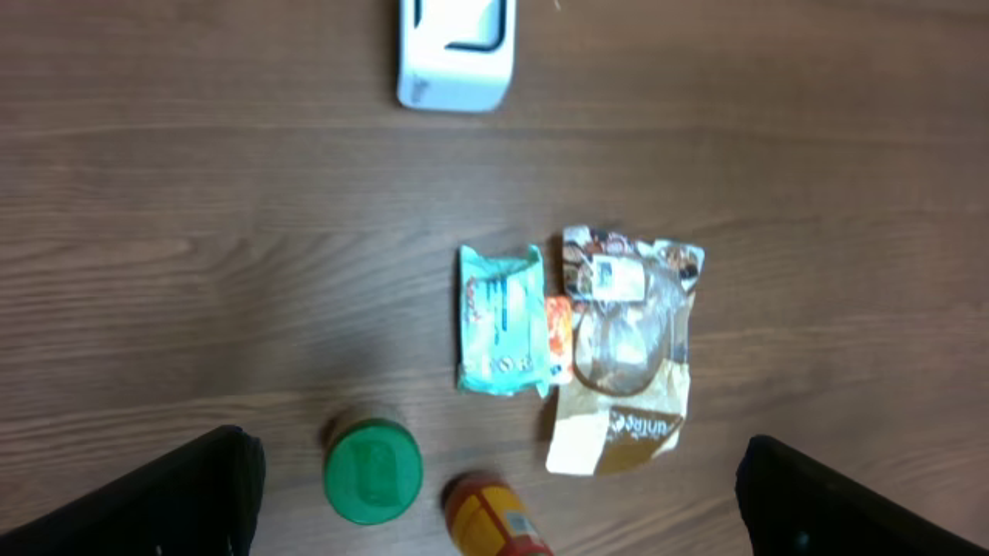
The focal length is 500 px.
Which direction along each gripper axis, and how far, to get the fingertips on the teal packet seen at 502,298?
Right 0.005 m; down 0.125 m; forward 0.296 m
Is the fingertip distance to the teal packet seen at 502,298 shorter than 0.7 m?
Yes
